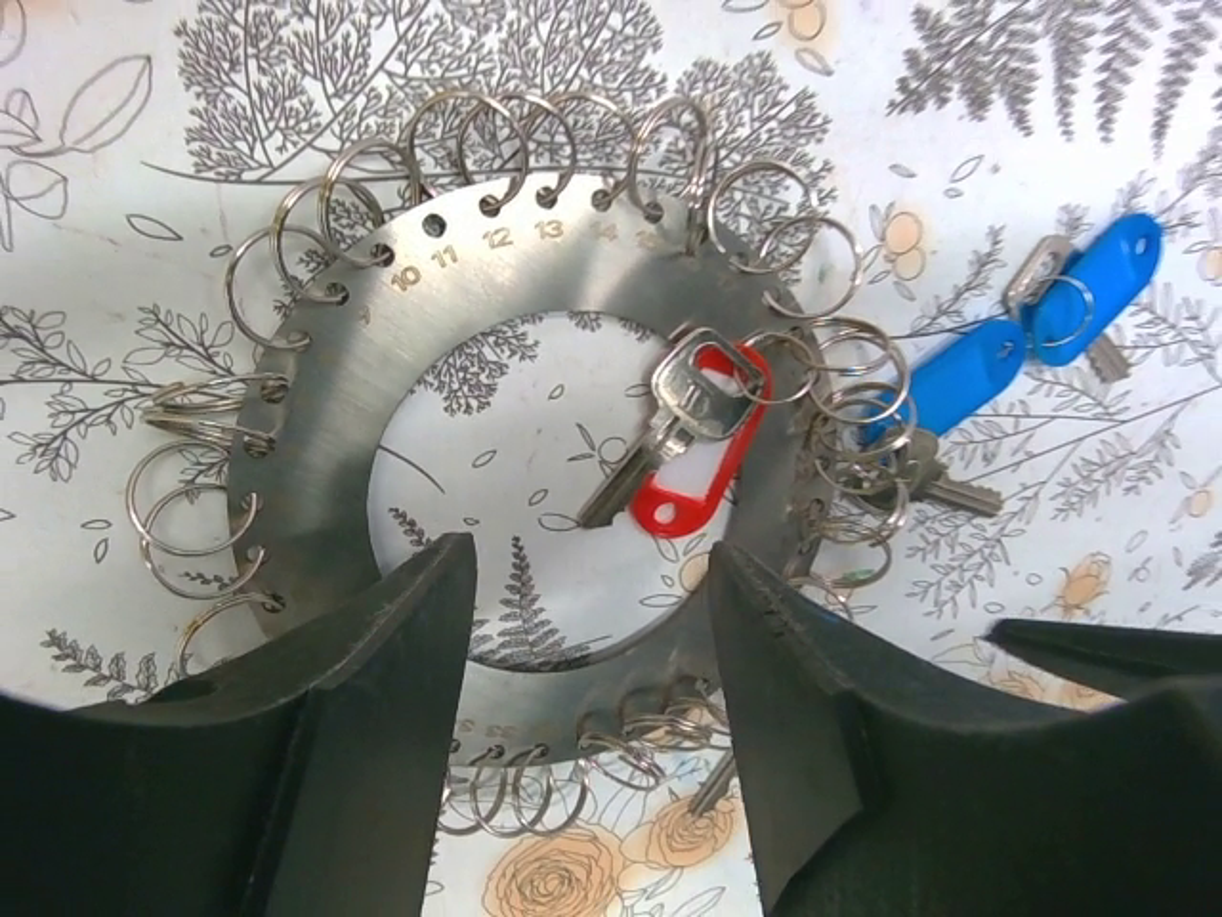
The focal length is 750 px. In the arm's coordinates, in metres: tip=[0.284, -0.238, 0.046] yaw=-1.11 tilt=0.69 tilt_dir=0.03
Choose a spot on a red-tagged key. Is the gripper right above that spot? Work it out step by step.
Red-tagged key: at (669, 514)
Going straight down, the gripper lands at: (554, 516)
Gap right in the picture ≈ 0.028 m
Gap up in the picture ≈ -0.002 m
Picture right, in the arm's axes = (cos(yaw), sin(yaw)) = (cos(-1.11), sin(-1.11)) = (0.445, -0.896)
Picture up, in the arm's axes = (-sin(yaw), cos(yaw)) = (0.896, 0.445)
Move = gap right · picture right + gap up · picture up = 0.028 · (0.445, -0.896) + (-0.002) · (0.896, 0.445) = (0.011, -0.026) m
Target = tip + move = (0.284, -0.238) + (0.011, -0.026) = (0.295, -0.264) m
Length of the move = √(0.011² + (-0.026)²) = 0.028 m
Lined up (within 0.02 m)? 0.028 ≥ 0.02, so no
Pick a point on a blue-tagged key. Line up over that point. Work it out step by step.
Blue-tagged key: at (957, 381)
Going straight down, the gripper lands at: (554, 516)
Gap right in the picture ≈ 0.105 m
Gap up in the picture ≈ 0.028 m
Picture right, in the arm's axes = (cos(yaw), sin(yaw)) = (cos(-1.11), sin(-1.11)) = (0.445, -0.896)
Picture up, in the arm's axes = (-sin(yaw), cos(yaw)) = (0.896, 0.445)
Move = gap right · picture right + gap up · picture up = 0.105 · (0.445, -0.896) + 0.028 · (0.896, 0.445) = (0.072, -0.082) m
Target = tip + move = (0.284, -0.238) + (0.072, -0.082) = (0.356, -0.320) m
Length of the move = √(0.072² + (-0.082)²) = 0.109 m
Already lined up (within 0.02 m)? 0.109 ≥ 0.02, so no
